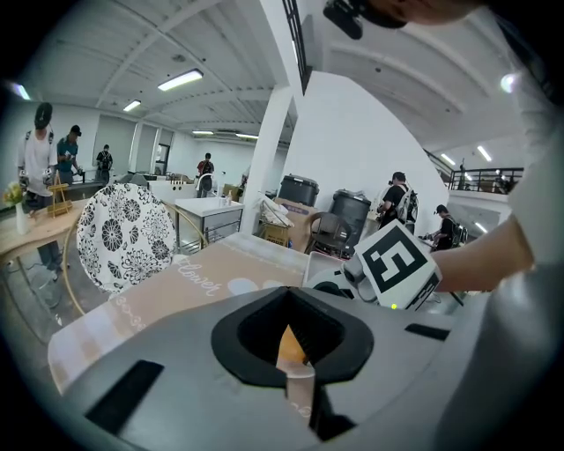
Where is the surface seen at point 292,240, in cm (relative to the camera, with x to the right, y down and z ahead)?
(10.7, 23.3, 176.3)

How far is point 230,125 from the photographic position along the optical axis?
11.796ft

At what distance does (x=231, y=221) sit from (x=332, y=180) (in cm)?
190.3

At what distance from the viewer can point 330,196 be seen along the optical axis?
94.22 inches

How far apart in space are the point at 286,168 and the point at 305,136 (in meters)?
0.721

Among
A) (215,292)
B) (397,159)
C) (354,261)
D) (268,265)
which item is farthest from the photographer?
(397,159)

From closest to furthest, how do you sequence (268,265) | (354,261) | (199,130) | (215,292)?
(354,261), (215,292), (268,265), (199,130)

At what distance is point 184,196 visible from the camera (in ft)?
11.231

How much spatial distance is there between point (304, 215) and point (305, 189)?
0.384 m

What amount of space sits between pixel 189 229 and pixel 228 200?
1.413 metres

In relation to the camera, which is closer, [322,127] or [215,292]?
[215,292]

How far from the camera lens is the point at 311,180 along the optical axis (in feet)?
6.366

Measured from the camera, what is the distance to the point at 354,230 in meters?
1.807

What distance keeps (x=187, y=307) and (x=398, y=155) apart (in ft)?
11.044

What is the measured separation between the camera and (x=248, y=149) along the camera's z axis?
4556mm

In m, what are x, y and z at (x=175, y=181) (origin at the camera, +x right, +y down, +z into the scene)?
(-2.981, -1.150, 2.985)

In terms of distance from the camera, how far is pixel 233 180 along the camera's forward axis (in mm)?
4916

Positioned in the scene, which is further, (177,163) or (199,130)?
(177,163)

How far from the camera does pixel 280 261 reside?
405mm

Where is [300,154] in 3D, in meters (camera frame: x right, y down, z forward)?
(0.319, -1.315, 2.356)

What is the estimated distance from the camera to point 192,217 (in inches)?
43.86

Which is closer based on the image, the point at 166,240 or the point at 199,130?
the point at 166,240

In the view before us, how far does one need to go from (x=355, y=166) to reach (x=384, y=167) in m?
0.607
